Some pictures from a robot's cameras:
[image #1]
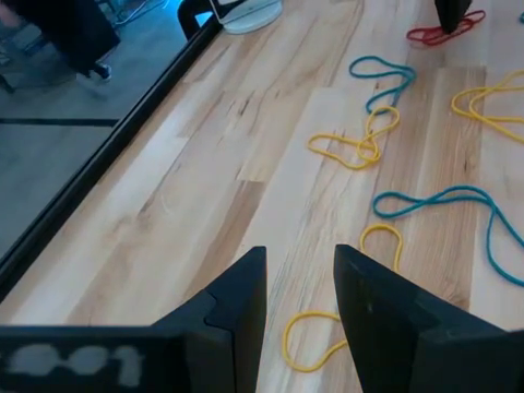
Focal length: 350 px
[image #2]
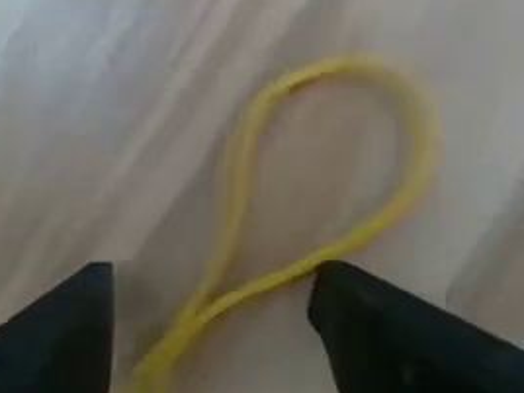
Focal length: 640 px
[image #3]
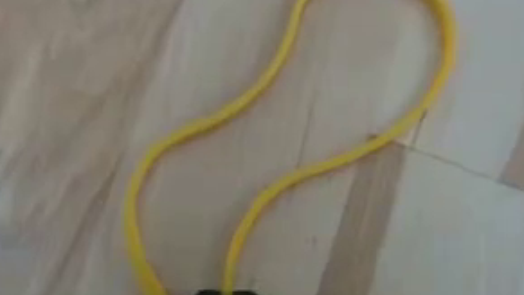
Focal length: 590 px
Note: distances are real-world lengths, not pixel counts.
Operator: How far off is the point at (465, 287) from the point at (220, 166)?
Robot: 4.7 centimeters
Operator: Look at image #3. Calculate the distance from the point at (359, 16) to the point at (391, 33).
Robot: 0.6 centimeters
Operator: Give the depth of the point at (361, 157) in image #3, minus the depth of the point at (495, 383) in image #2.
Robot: 3.5 centimeters
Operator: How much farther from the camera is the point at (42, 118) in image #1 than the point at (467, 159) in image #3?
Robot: 257.5 centimeters
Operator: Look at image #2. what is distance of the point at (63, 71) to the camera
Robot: 9.9 centimeters
